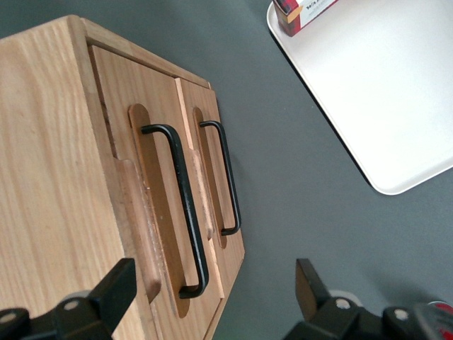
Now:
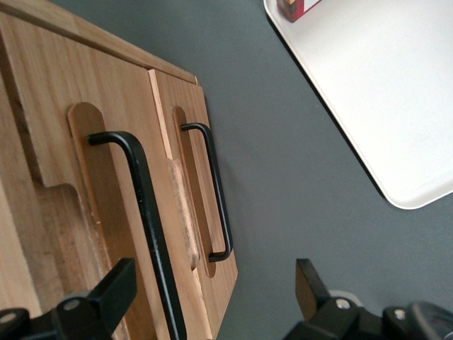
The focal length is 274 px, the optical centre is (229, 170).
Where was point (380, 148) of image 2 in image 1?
[366, 142]
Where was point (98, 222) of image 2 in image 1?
[148, 188]
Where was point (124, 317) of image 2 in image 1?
[165, 258]
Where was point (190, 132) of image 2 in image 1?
[206, 128]
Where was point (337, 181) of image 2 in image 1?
[330, 171]
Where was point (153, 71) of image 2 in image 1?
[178, 79]
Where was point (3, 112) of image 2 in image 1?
[98, 110]
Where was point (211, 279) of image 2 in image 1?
[223, 250]
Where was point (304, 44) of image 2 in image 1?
[301, 55]
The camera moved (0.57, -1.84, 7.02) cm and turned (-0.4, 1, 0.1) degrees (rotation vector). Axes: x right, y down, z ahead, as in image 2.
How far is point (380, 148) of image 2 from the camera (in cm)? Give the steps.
In image 1: (366, 142)
Lens distortion: small
Corrected for the turn = (366, 142) rotated by (0.4, -1, -0.1) degrees = (360, 140)
Shift in x = 360 - 380 = -20 px
Pixels from centre = 360 - 229 = 131 px
Depth = (focal length · move right - pixels from centre · move ahead) / shift = (274 · 0.57 - 131 · 7.02) / (-20) = (156.18 - 919.62) / (-20) = -763.44 / (-20) = 38.2 cm
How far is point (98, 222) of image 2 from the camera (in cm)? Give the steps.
In image 1: (148, 188)
Lens distortion: small
Corrected for the turn = (148, 188) rotated by (0.4, -1, -0.1) degrees = (143, 186)
Shift in x = 143 - 98 = 45 px
Pixels from centre = 143 - 229 = -86 px
Depth = (focal length · move right - pixels from centre · move ahead) / shift = (274 · 0.57 - (-86) · 7.02) / 45 = (156.18 - (-603.72)) / 45 = 759.9 / 45 = 16.9 cm
